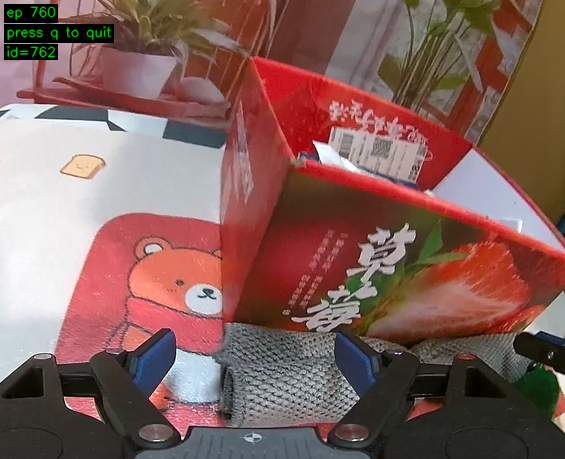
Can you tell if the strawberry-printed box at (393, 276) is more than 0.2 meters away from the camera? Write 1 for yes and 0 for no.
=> 0
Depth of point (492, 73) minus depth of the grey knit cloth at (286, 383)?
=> Roughly 0.393 meters
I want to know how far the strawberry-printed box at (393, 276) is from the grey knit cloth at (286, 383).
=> Roughly 0.078 meters
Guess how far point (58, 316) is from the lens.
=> Roughly 0.163 meters
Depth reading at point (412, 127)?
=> Roughly 0.352 meters
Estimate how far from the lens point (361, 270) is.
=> Roughly 0.164 meters
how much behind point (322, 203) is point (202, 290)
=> Roughly 0.086 meters
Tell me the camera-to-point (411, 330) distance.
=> Roughly 0.211 meters
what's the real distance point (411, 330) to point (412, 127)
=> Roughly 0.242 meters
